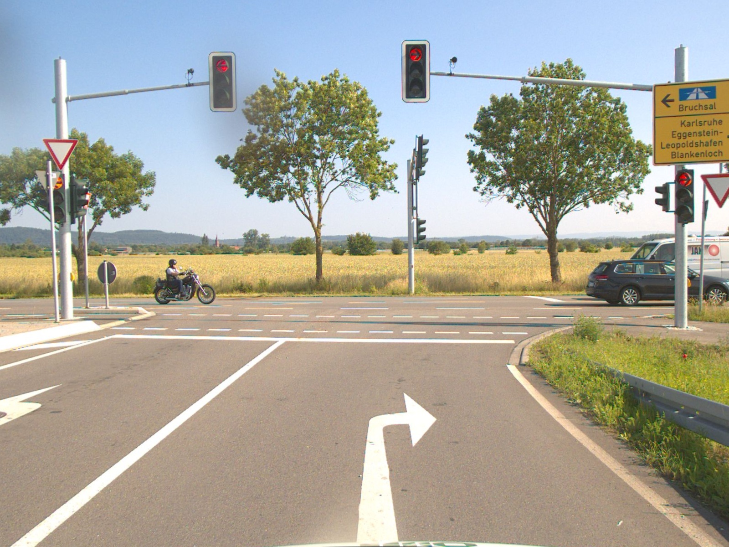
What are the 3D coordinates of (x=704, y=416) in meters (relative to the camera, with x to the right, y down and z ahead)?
(2.92, 1.17, 6.26)

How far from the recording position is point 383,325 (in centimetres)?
1677

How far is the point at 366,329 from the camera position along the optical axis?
15.9 metres

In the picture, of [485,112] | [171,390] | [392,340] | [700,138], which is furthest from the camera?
[485,112]

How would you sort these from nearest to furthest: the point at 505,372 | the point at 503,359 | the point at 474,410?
1. the point at 474,410
2. the point at 505,372
3. the point at 503,359

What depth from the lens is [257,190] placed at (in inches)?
1784

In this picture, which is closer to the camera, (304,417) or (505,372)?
(304,417)

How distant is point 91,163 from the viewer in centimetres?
4292

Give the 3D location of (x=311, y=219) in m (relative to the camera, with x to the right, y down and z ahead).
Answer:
(-3.13, -3.02, 43.46)

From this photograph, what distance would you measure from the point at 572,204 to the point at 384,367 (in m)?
35.5

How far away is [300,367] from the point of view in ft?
34.2

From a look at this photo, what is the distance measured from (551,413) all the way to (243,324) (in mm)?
10499

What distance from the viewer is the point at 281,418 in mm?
7180

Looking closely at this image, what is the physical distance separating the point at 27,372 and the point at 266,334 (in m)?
5.53

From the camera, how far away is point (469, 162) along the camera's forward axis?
4482 centimetres

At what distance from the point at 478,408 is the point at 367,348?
5095 mm

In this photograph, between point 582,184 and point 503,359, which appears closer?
point 503,359

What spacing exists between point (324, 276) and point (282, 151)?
980 cm

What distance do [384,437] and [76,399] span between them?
367cm

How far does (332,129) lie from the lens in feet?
144

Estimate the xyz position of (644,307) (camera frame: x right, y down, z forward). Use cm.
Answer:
(849, 100, 2221)

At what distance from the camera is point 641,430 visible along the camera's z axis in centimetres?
656

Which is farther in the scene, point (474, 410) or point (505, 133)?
point (505, 133)
